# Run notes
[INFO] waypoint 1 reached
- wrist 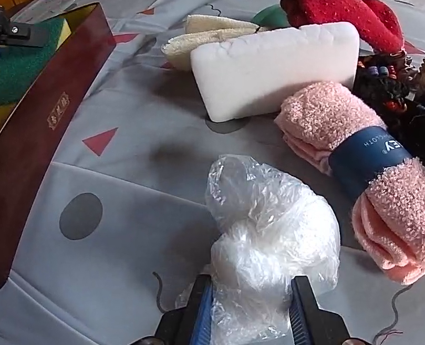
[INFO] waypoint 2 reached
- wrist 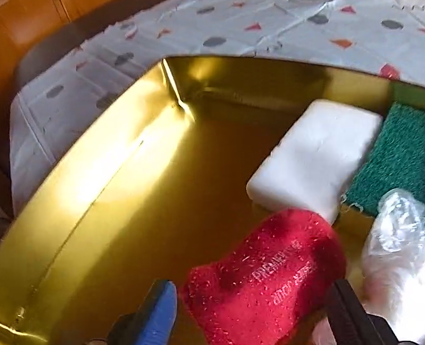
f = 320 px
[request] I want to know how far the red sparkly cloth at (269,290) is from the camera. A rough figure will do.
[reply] I'd estimate 134 millimetres.
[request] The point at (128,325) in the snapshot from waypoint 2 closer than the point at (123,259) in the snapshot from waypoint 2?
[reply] yes
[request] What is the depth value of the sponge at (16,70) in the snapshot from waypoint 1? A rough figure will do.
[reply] I'd say 234 millimetres.
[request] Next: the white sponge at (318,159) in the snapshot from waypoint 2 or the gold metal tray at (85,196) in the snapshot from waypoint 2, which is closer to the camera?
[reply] That's the white sponge.
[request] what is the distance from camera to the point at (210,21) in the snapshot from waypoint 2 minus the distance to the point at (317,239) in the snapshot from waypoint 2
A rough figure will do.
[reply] Looks like 295 millimetres.
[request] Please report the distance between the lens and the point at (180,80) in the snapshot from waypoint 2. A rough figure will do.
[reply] Somewhere near 302 millimetres.
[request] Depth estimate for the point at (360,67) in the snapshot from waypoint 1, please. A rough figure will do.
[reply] I'd say 195 millimetres.
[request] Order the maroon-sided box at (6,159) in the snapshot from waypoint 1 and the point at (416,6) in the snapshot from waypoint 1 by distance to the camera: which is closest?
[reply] The maroon-sided box at (6,159) in the snapshot from waypoint 1 is nearer the lens.
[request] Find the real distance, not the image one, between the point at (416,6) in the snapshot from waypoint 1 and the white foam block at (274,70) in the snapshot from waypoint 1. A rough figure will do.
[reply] roughly 295 millimetres
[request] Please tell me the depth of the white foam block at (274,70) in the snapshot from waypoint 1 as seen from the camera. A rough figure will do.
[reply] Roughly 176 millimetres.
